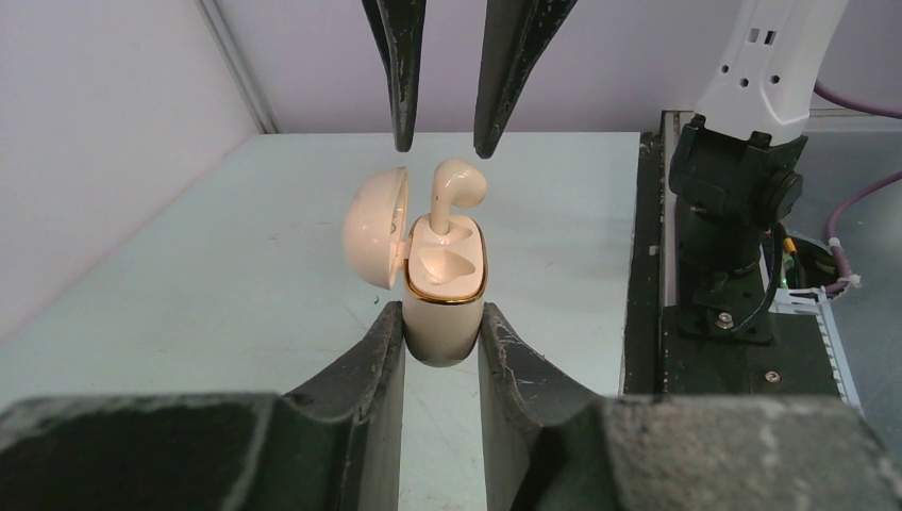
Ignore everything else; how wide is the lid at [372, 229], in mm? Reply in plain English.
From the image, the width of the lid at [372, 229] is estimated at 16 mm.
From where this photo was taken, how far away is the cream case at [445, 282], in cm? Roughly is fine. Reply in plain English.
The z-distance from the camera to the cream case at [445, 282] is 12 cm.
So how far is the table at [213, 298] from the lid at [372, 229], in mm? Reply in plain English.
A string stretched from the table at [213, 298] to the lid at [372, 229] would measure 515 mm.
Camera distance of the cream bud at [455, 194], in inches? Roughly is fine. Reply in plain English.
From the viewpoint of this photo, the cream bud at [455, 194] is 6 in away.
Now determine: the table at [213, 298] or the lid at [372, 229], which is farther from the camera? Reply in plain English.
Checking the table at [213, 298] against the lid at [372, 229], the farther from the camera turns out to be the table.
